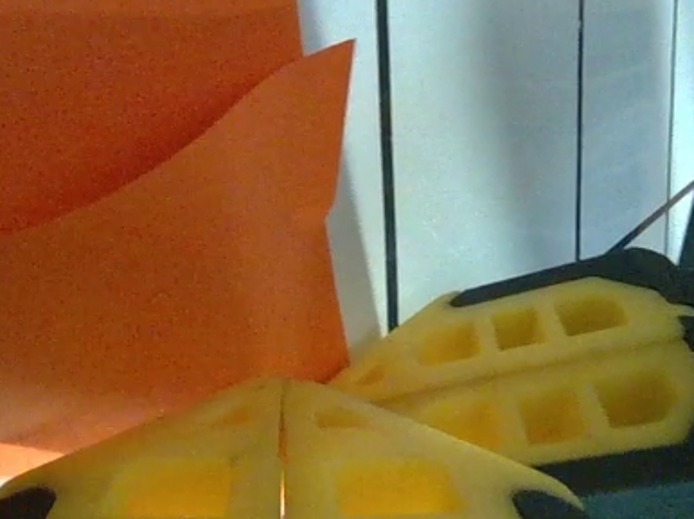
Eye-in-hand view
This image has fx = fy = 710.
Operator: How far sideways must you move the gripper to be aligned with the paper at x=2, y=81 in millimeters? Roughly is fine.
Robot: left 31 millimeters
